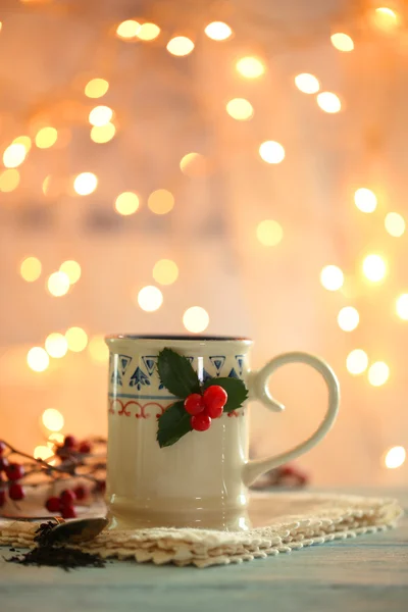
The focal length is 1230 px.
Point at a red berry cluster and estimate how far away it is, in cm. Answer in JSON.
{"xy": [205, 406], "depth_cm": 67.7}
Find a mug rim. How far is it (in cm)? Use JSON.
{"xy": [179, 338], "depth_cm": 69.5}
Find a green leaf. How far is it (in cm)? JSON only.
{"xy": [176, 373], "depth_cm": 68.0}
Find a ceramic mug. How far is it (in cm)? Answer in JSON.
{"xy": [196, 456], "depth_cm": 68.2}
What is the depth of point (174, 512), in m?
0.679
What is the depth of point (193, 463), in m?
0.681
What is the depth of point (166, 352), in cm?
68.0
